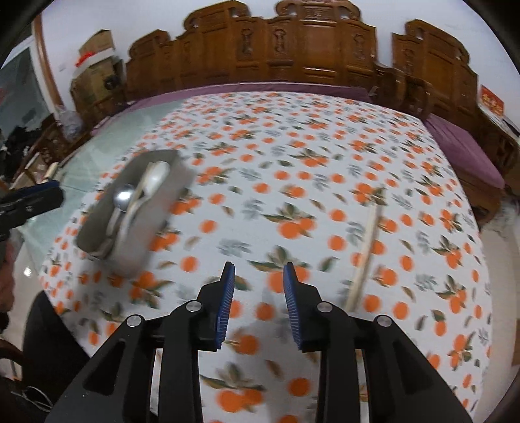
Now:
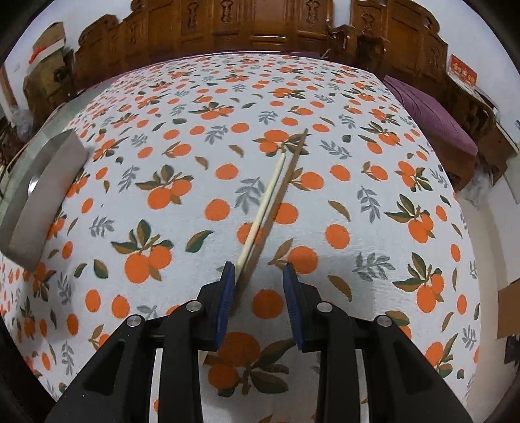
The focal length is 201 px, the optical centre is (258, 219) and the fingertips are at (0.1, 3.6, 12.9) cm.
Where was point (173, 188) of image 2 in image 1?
[301, 224]
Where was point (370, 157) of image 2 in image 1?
[424, 208]
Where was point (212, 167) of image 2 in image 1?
[326, 210]
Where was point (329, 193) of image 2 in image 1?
[401, 235]
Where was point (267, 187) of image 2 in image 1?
[367, 230]
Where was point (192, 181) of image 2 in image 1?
[316, 220]
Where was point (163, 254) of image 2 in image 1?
[303, 273]
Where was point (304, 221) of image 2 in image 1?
[389, 253]
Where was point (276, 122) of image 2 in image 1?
[362, 176]
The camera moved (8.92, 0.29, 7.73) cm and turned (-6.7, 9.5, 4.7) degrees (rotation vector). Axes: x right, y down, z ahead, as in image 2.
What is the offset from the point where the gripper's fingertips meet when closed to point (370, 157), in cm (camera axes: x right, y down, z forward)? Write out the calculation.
Match in image 1: (424, 208)
Lens distortion: too large to triangulate
Estimated depth ≈ 19.6 cm
Right of the camera ≈ 12.9 cm
Down from the camera ≈ -7.1 cm
Offset = (right, down, depth) - fingertips = (12.9, -7.1, 19.6) - (0.1, 3.6, 12.9) = (12.8, -10.7, 6.7) cm
Between the fingers? no
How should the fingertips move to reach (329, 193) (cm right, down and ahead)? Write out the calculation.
Match in image 1: (401, 235)
Lens distortion: too large to triangulate
Estimated depth ≈ 16.9 cm
Right of the camera ≈ 6.3 cm
Down from the camera ≈ -2.3 cm
Offset = (right, down, depth) - fingertips = (6.3, -2.3, 16.9) - (0.1, 3.6, 12.9) = (6.2, -5.9, 4.0) cm
Between the fingers? no
